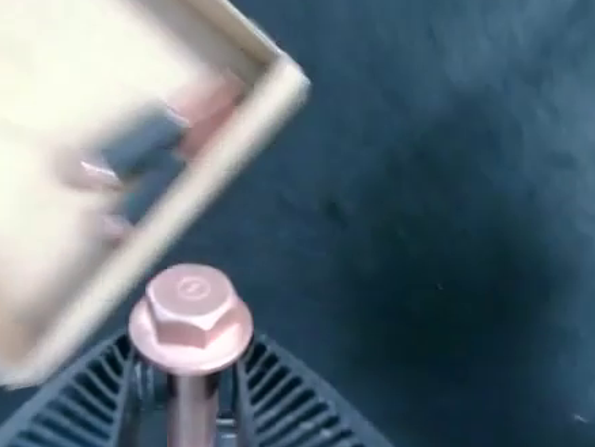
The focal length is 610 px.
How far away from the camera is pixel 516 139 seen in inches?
10.36

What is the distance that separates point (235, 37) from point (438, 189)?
10.7 centimetres

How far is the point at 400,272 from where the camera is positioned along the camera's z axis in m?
0.268

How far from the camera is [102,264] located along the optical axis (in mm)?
275

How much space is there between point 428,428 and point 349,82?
153 mm

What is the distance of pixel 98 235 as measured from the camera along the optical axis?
0.892ft

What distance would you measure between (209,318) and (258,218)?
16.4 cm

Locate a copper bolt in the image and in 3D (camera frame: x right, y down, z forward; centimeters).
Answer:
(189,326), at (-1.9, 1.8, 10.6)

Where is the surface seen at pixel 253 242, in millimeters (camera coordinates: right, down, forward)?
(-19, 8, 270)

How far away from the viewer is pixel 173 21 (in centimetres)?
27.0

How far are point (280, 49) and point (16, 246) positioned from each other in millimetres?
148

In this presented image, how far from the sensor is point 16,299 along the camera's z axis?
0.273m

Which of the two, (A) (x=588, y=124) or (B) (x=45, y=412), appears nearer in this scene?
(B) (x=45, y=412)

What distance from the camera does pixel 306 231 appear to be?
26.8 cm

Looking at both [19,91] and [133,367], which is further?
[19,91]

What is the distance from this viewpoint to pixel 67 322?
0.261 m

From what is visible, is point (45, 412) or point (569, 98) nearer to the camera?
point (45, 412)

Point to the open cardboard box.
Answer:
(228, 170)

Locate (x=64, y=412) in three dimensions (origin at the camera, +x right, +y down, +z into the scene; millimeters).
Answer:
(-38, 31, 97)
